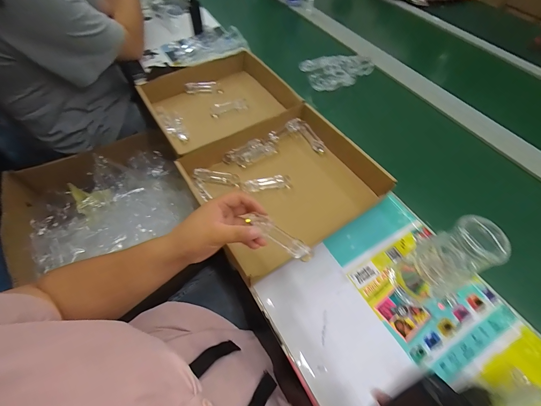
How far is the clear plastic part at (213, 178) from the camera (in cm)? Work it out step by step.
Edge pixels: (192, 173), (240, 181)
Actual span ≈ 9.7 cm
Span in the image = √((240 - 192)² + (181 - 173)²) = 49 px
Focal length ≈ 260 px
Distance = focal length · actual span / span in the image = 260 · 9.7 / 49 = 51.5 cm
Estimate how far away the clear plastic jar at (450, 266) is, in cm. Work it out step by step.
Edge pixels: (395, 293), (504, 232)
Actual span ≈ 16.9 cm
Span in the image = √((504 - 395)² + (293 - 232)²) = 125 px
Distance = focal length · actual span / span in the image = 260 · 16.9 / 125 = 35.2 cm
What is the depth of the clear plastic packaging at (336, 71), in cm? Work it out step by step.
Edge pixels: (300, 70), (374, 65)
Actual span ≈ 19.8 cm
Span in the image = √((374 - 300)² + (70 - 65)²) = 74 px
Distance = focal length · actual span / span in the image = 260 · 19.8 / 74 = 69.6 cm
